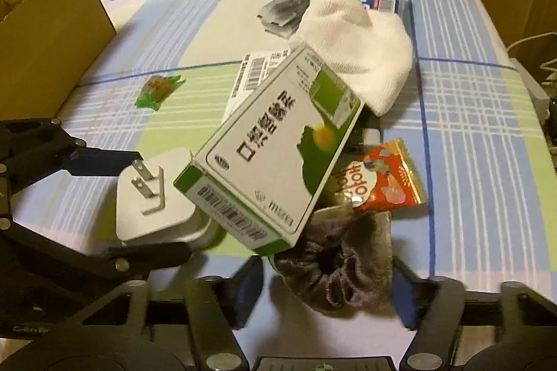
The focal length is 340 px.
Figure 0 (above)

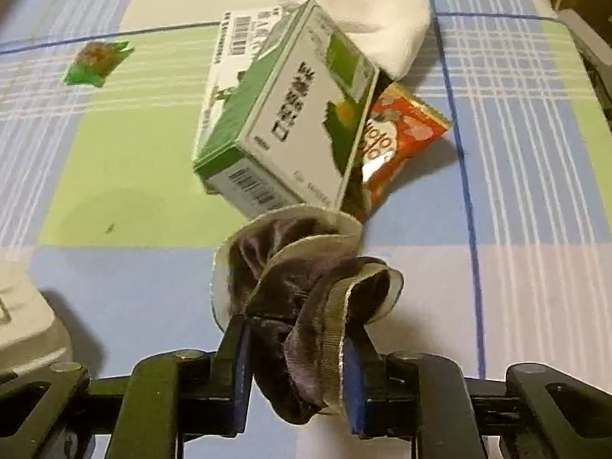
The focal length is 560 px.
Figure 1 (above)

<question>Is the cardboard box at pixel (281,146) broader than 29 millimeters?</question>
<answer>Yes</answer>
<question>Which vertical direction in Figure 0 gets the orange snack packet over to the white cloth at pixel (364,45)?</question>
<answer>up</answer>
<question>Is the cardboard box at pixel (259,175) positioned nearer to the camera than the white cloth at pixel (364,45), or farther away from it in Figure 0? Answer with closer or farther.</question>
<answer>closer</answer>
